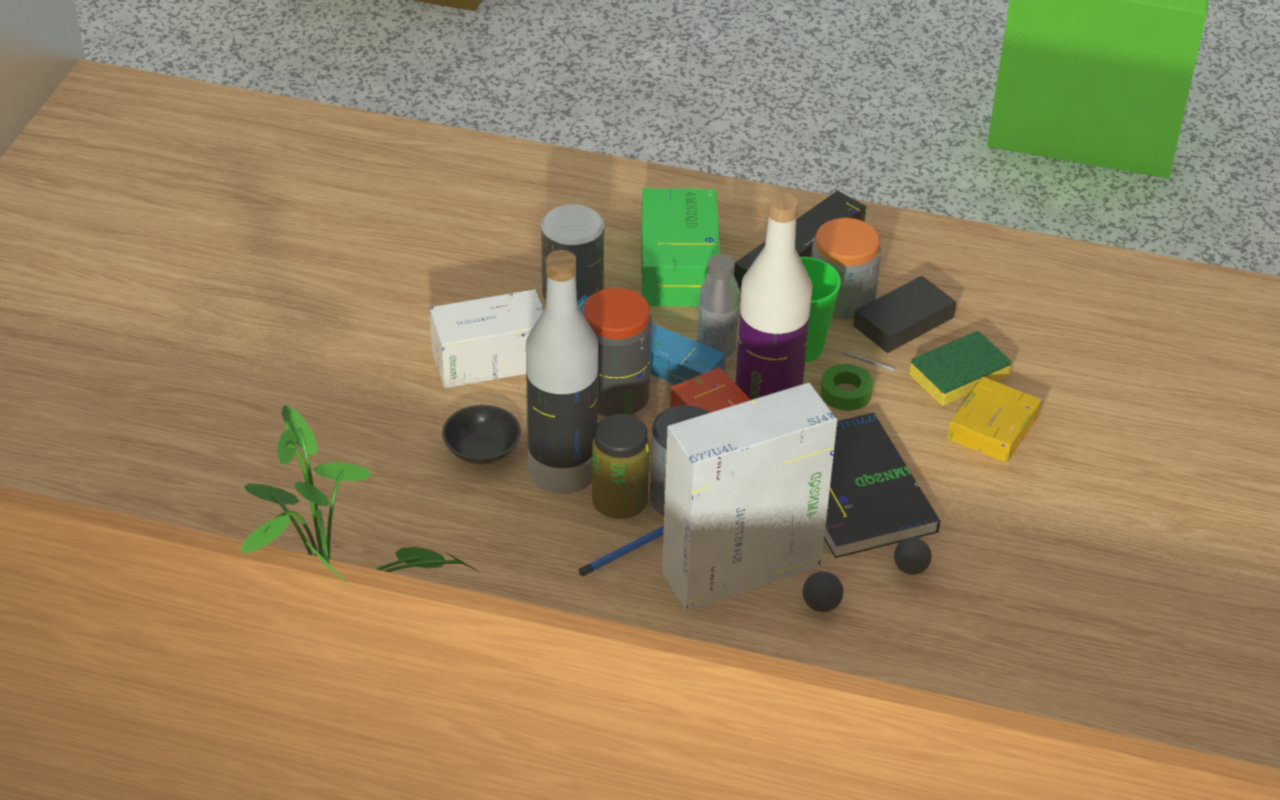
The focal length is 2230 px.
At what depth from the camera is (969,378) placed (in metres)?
2.55

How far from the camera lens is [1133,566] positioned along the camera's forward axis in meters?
2.38

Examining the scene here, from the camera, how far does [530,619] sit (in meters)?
1.91

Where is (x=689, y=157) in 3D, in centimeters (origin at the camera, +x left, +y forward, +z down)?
(-8.9, 401.3, -43.6)

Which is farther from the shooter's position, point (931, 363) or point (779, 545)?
point (931, 363)

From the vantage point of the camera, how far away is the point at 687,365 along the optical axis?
2.54 m

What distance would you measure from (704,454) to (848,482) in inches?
11.96

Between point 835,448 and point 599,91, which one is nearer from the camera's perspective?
point 835,448

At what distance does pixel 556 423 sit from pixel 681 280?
0.35 meters

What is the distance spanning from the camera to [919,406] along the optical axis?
8.368 feet

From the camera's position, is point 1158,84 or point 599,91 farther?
point 599,91

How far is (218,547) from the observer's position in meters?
1.97

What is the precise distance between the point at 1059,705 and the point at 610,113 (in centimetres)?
210.2

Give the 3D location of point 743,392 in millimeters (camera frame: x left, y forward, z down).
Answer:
(-114, 2450, -8)

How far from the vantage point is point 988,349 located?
2.59 m

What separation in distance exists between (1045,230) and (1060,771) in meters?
2.14

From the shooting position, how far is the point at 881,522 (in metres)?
2.39

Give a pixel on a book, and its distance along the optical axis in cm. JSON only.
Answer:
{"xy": [872, 492], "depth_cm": 242.2}
